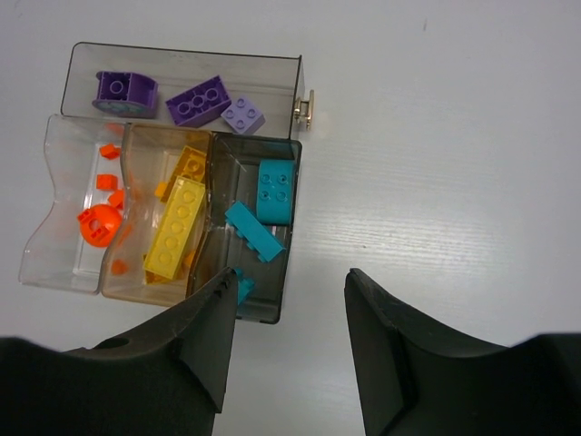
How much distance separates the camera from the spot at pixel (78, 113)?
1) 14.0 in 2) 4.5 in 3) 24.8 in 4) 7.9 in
1
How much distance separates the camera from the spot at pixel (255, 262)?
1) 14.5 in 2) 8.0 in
1
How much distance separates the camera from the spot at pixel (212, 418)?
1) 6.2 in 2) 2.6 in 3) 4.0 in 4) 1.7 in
3
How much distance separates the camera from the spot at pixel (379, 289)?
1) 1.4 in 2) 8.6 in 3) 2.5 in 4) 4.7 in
4
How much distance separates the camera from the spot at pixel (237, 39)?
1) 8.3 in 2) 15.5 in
2
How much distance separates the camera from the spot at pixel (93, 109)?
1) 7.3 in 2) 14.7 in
2
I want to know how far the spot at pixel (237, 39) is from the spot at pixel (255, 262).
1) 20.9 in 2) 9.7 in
2
